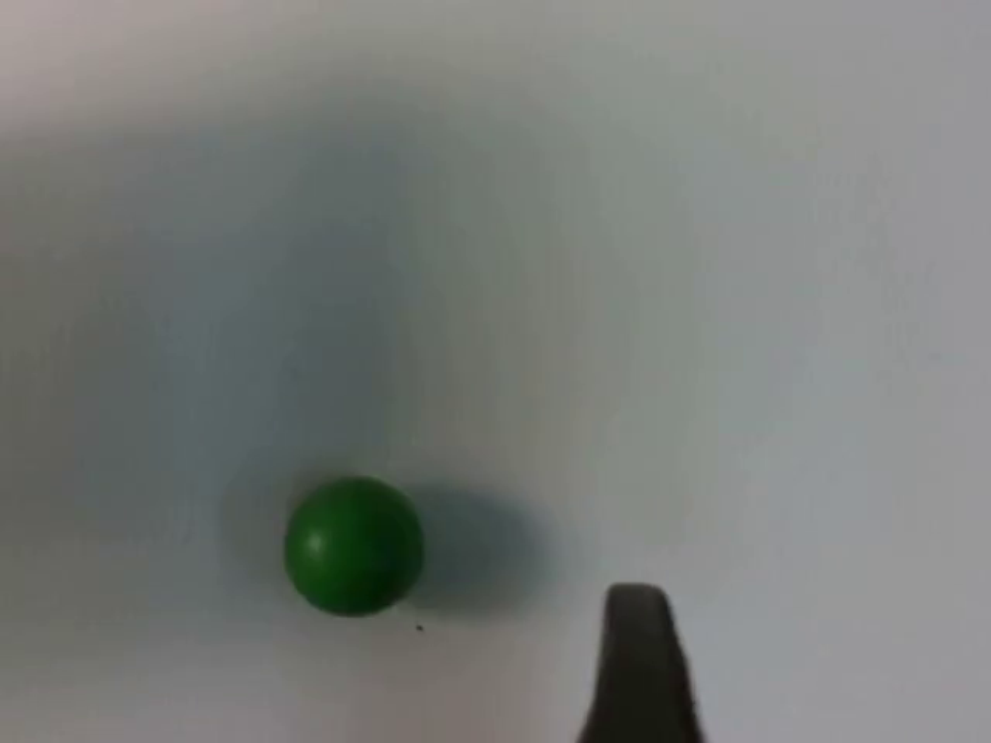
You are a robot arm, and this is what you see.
width of the ball: 4.3 cm
depth at the ball: 28.5 cm
